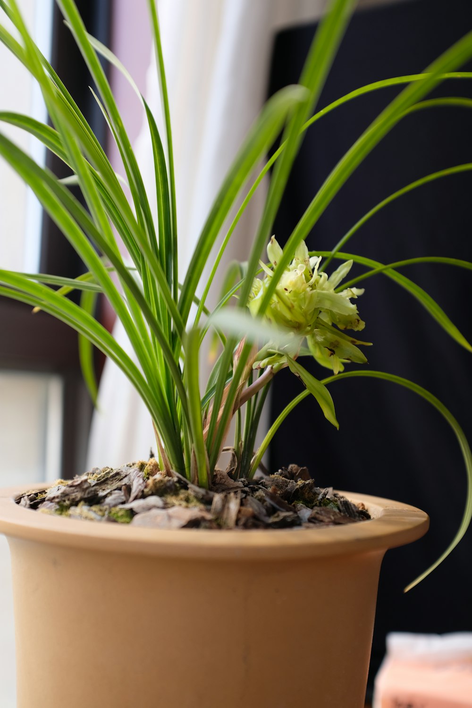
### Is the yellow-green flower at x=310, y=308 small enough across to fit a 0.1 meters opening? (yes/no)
Yes

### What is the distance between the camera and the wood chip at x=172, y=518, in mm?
About 361 millimeters

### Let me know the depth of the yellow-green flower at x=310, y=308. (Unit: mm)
About 407 millimeters

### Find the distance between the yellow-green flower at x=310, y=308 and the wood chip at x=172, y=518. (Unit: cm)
About 10.8 centimeters

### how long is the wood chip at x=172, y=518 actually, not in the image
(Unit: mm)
About 30 millimeters

